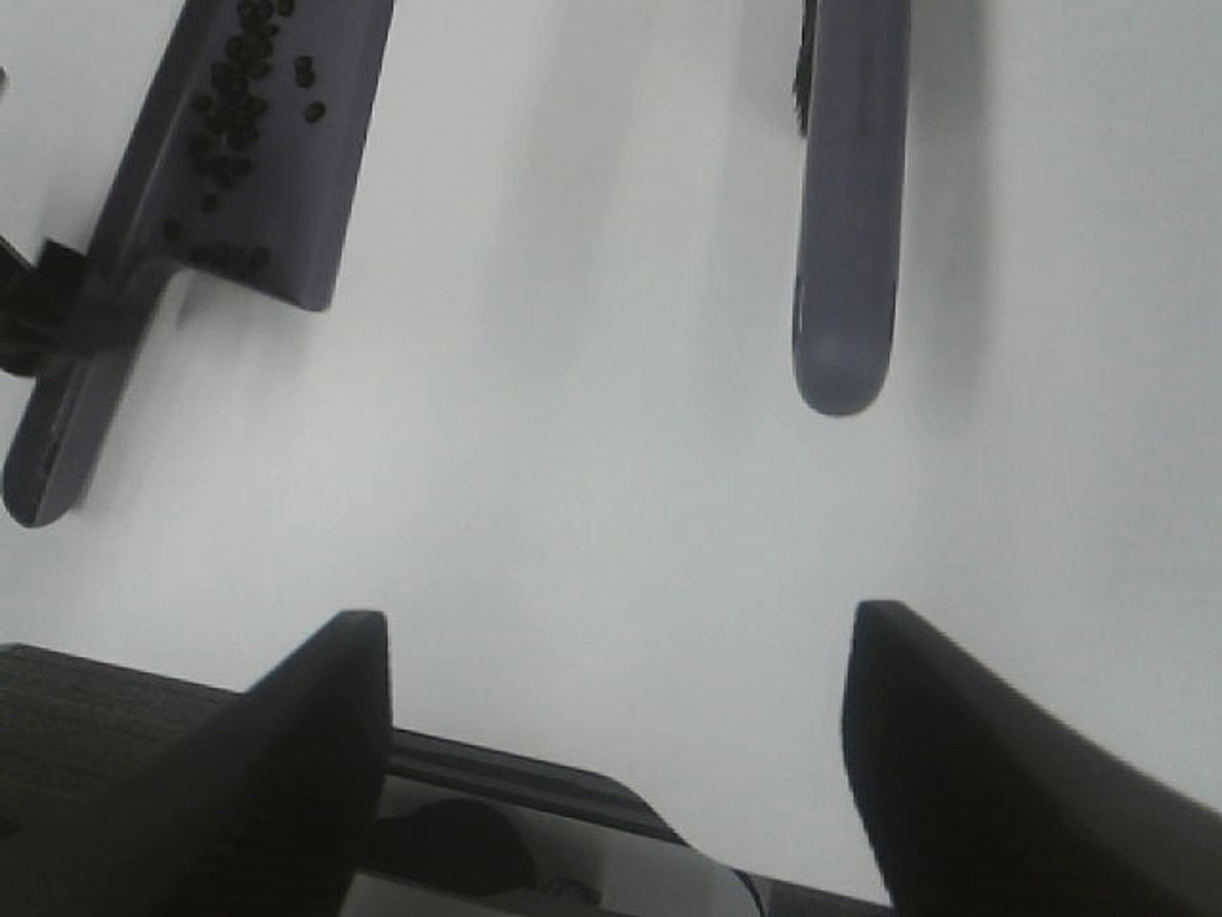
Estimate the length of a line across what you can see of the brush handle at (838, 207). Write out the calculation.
True size ≈ 2.8 cm
Opposite edges: (802, 206), (901, 210)
Apparent size = √((901 − 802)² + (210 − 206)²) = 99 px
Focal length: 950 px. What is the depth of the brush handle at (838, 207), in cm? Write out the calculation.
Distance = focal length × true size ÷ apparent size = 950 × 2.8 ÷ 99 = 26.9 cm
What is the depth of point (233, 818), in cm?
7.3
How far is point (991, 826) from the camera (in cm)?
8.2
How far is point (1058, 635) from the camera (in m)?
0.363
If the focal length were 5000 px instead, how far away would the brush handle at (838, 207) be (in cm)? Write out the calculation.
Distance = focal length × true size ÷ apparent size = 5000 × 2.8 ÷ 99 = 141.4 cm
